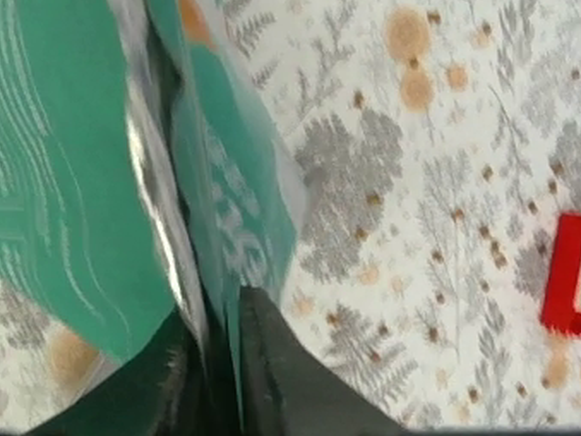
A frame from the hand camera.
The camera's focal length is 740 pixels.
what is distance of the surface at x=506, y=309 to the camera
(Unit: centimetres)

63.1 cm from the camera.

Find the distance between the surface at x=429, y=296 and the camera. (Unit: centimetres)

Its depth is about 59.4 cm.

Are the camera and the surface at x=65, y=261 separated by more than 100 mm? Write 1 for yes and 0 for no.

1

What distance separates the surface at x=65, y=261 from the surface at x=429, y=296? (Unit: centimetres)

Around 42.9 cm, point to point.

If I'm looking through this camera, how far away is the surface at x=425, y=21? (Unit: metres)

I'd estimate 0.565 m.

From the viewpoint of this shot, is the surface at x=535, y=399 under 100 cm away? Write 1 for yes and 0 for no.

1

